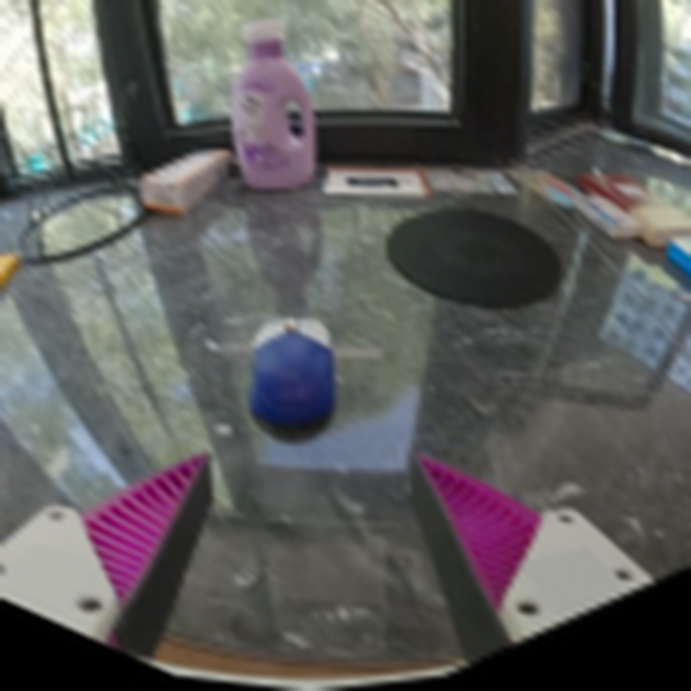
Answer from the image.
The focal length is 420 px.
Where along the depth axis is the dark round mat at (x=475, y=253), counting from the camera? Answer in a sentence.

In camera coordinates, the dark round mat at (x=475, y=253) has a depth of 0.476 m.

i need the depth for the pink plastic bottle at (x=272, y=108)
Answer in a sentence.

The depth of the pink plastic bottle at (x=272, y=108) is 0.540 m.

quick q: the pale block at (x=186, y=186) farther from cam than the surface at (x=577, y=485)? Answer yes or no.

yes

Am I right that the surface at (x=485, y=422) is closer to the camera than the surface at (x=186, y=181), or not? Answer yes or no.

yes

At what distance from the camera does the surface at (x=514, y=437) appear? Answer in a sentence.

Measured from the camera, the surface at (x=514, y=437) is 0.290 m away.

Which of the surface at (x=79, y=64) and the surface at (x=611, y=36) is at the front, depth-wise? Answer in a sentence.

Out of the surface at (x=79, y=64) and the surface at (x=611, y=36), closest to the camera is the surface at (x=79, y=64).

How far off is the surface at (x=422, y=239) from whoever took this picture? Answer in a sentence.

Measured from the camera, the surface at (x=422, y=239) is 0.503 m away.

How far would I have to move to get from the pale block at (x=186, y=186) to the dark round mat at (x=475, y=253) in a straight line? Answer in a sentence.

The pale block at (x=186, y=186) and the dark round mat at (x=475, y=253) sit about 0.423 m from each other.

